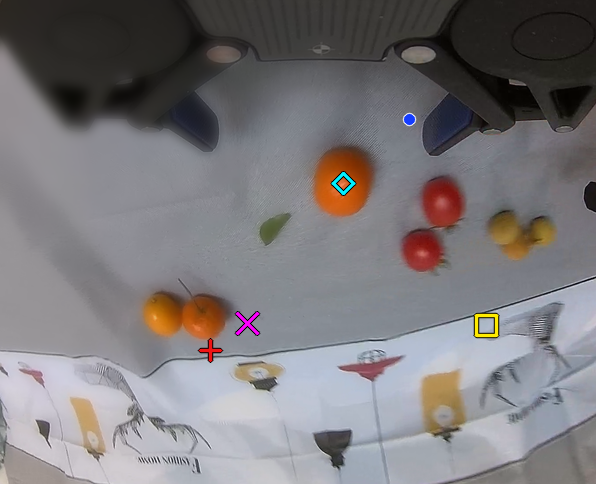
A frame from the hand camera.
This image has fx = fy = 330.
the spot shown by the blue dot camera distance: 178 millimetres.
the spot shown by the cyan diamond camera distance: 178 millimetres.
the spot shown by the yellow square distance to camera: 348 millimetres.
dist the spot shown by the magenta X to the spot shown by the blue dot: 234 millimetres.
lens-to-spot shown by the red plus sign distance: 346 millimetres.
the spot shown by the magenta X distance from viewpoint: 314 millimetres.
